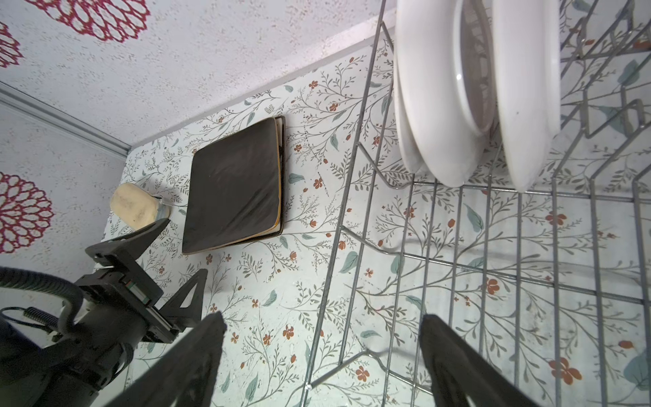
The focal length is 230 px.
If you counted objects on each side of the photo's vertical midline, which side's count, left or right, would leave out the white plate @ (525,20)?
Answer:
left
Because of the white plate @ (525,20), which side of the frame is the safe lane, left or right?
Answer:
left
